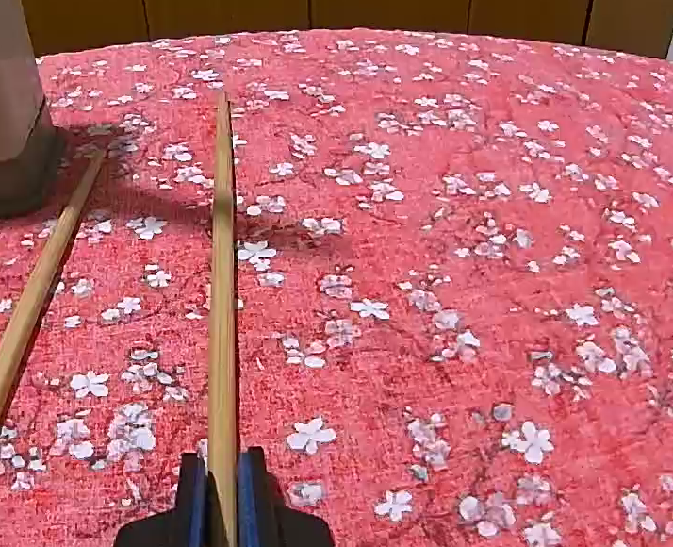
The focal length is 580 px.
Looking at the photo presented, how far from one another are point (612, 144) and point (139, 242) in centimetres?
21.9

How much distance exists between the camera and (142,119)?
239 millimetres

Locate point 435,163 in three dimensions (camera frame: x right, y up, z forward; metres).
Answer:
(0.040, 0.043, 0.226)

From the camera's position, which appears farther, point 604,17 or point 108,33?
point 604,17

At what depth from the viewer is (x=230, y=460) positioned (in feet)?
0.420

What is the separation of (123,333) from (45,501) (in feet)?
0.177

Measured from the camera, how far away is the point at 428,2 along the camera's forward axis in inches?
53.15

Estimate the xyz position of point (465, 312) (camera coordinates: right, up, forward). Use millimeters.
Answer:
(38, -11, 170)

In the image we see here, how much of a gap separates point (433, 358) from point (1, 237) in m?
0.151

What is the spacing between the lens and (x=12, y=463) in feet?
0.400

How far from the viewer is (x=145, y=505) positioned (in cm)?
12.0

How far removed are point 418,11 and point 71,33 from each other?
0.843 meters

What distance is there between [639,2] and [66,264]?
1.812m

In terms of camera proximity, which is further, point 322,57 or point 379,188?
point 322,57

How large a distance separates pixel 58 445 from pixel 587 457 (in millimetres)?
136

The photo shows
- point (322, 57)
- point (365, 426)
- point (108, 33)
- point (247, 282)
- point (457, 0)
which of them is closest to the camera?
point (365, 426)

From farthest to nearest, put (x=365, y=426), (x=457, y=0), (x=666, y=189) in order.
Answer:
(x=457, y=0) → (x=666, y=189) → (x=365, y=426)

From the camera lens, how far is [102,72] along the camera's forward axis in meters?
0.274

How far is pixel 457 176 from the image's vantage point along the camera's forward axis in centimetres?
22.1

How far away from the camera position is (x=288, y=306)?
16.6 cm

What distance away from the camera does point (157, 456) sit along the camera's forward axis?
12.9cm

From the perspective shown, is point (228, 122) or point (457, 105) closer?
point (228, 122)

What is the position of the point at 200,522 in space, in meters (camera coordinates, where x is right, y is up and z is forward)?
(-0.022, -0.042, 0.091)
